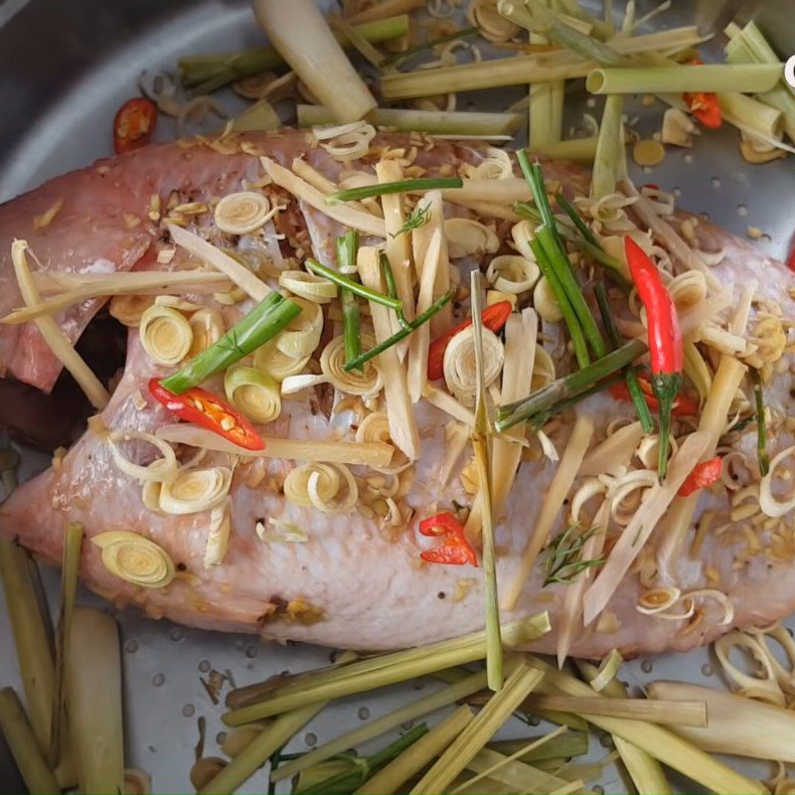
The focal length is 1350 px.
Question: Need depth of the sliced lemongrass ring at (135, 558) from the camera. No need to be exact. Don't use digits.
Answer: four hundred seven millimetres

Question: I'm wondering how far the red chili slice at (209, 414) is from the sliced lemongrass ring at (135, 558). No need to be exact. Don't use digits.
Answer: fifty-two millimetres

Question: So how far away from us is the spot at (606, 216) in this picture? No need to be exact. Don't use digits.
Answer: four hundred thirty-seven millimetres

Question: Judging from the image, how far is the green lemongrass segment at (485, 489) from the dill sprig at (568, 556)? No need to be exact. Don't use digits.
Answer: forty-one millimetres

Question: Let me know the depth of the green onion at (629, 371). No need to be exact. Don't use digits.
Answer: four hundred nine millimetres

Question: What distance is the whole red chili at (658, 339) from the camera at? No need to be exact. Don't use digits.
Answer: four hundred two millimetres

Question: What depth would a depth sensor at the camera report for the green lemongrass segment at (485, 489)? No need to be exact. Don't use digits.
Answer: three hundred eighty-nine millimetres

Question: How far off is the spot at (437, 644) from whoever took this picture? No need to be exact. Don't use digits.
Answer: four hundred forty-two millimetres

